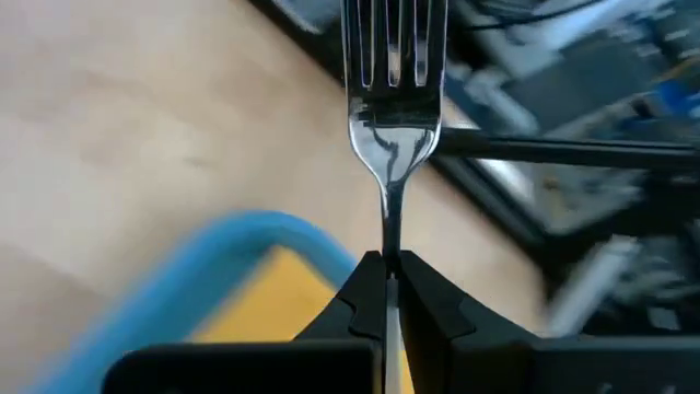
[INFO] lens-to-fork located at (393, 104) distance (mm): 92
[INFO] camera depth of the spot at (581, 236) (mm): 439
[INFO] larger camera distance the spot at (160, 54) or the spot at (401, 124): spot at (160, 54)
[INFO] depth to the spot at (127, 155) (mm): 193
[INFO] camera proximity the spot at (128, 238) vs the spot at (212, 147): spot at (128, 238)
